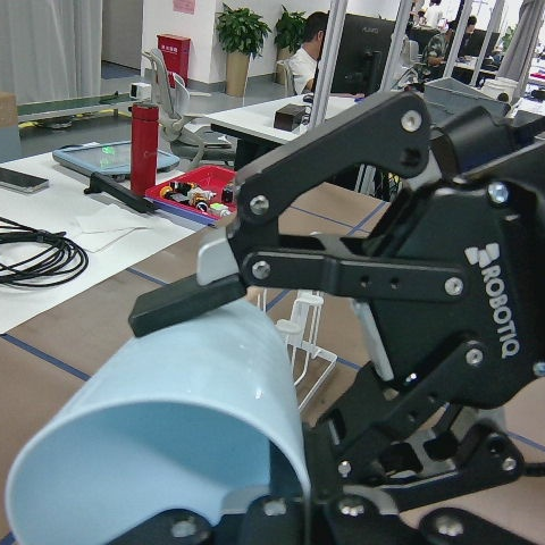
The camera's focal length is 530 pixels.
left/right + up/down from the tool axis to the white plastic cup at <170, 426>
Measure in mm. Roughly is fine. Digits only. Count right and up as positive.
-47, 0
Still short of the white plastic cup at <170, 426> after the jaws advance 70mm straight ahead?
no
